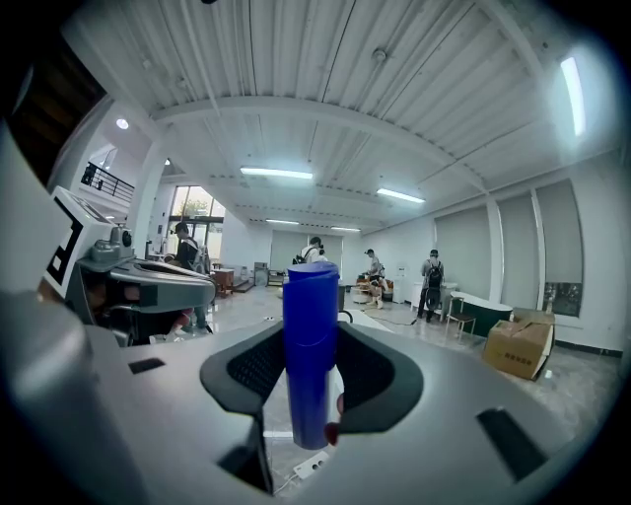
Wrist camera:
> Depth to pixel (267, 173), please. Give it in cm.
Depth: 229.2 cm.
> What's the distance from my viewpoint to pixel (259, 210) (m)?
It's roughly 5.058 m from the lens.
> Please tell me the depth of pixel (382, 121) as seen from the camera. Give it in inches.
Depth: 55.8 in.
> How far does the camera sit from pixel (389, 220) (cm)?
527.7 cm.
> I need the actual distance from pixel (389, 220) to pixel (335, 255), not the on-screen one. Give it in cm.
Approximately 257.7 cm.
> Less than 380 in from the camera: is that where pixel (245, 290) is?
yes
